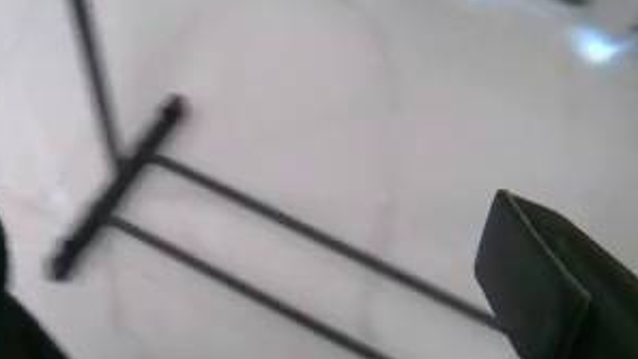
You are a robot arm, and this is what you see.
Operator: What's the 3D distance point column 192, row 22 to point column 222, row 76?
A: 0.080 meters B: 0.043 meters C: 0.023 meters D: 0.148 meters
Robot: D
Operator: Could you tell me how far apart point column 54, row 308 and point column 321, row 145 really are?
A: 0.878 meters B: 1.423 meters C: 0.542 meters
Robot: C
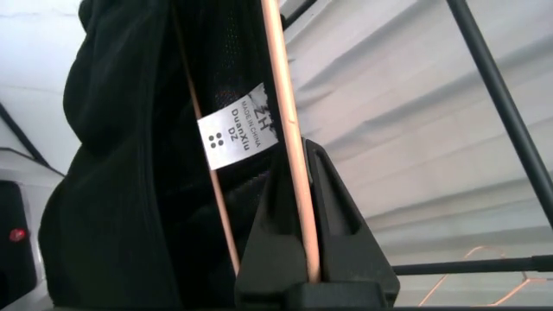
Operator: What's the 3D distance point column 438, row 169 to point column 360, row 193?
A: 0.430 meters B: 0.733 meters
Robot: A
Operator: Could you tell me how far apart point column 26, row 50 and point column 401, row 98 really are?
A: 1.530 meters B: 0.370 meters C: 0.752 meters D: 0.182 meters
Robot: A
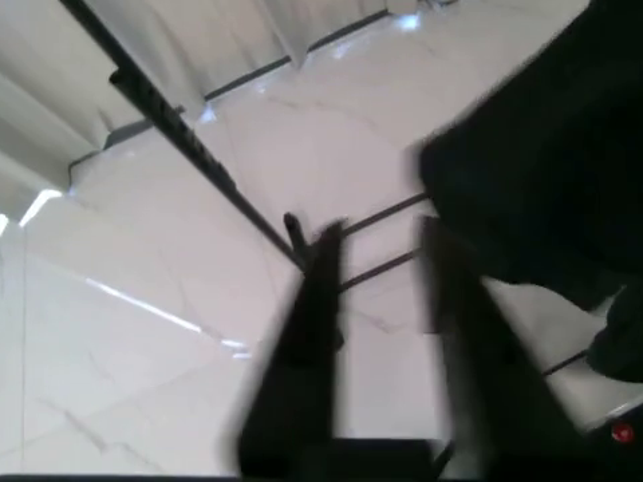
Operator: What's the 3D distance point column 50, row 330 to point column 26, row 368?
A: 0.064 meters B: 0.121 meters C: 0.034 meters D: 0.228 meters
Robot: B
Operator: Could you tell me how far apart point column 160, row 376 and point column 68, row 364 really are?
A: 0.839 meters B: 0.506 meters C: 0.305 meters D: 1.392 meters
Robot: C
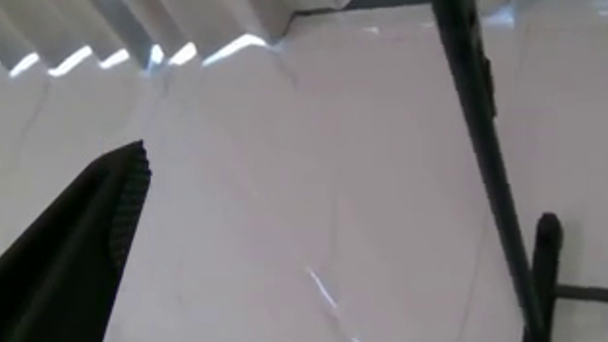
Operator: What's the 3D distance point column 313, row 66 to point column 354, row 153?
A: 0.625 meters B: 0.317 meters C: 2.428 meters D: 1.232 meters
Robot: B
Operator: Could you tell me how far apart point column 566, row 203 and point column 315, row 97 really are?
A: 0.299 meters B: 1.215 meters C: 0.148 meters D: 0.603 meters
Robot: D
